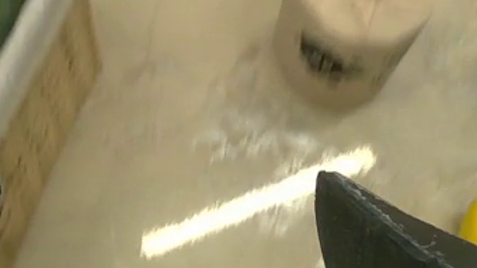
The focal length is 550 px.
If I add a logo on one half, which half keeps it off the tan roll, right or left?
left

For someone being photographed and looking back at this camera, is the tan roll on their left or right?
left

